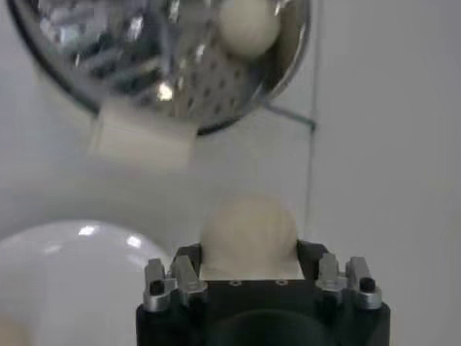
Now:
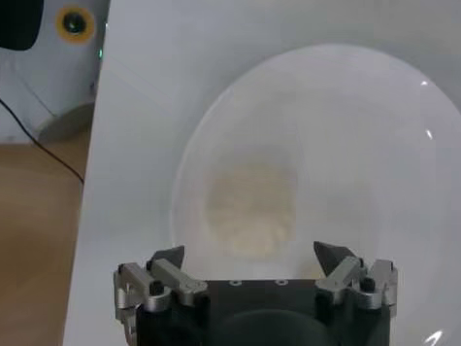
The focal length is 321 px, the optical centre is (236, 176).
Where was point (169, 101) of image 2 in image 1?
out of view
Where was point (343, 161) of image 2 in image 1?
[80, 300]
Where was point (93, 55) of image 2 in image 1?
out of view
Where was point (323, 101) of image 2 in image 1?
[60, 258]
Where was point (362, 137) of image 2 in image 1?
[97, 279]
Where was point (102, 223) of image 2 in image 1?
out of view
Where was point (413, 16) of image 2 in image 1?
[143, 184]
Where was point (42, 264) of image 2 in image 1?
out of view
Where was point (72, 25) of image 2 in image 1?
out of view
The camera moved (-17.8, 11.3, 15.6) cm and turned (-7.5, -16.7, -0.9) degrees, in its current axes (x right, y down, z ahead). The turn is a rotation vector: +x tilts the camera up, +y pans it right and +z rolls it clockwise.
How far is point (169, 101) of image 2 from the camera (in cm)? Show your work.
Match in image 1: out of view, so can't triangulate
Depth ≈ 28.7 cm
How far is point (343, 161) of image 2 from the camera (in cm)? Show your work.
Match in image 1: (80, 300)
Lens distortion: small
Corrected for the turn = (80, 300) rotated by (7.5, 16.7, 0.9) degrees = (186, 244)
Disparity in x = 186 − 343 = -157 px
Pixels from centre = 186 − 236 = -50 px
Depth = (focal length × move right − pixels from centre × move ahead) / disparity = (321 × (-17.8) − (-50) × 15.6) / (-157) = (-5713.8 − (-780)) / (-157) = -4933.8 / (-157) = 31.4 cm
